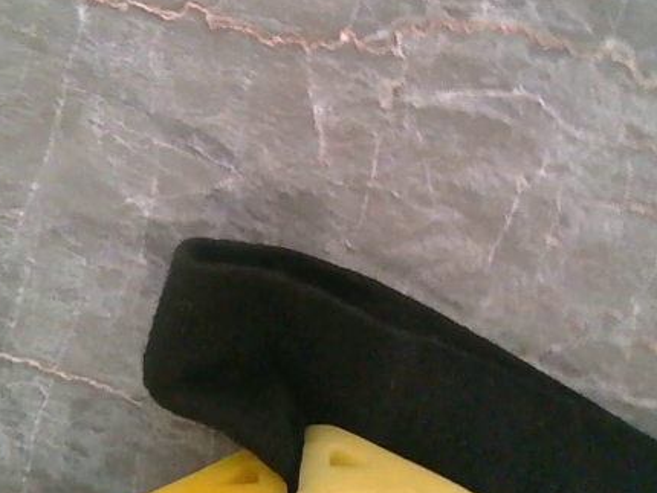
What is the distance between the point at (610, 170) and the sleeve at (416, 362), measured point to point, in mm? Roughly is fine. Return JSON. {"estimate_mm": 47}
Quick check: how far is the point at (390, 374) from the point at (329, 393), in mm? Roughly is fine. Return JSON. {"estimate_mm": 10}
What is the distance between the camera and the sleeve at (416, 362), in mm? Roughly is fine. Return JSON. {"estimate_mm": 98}
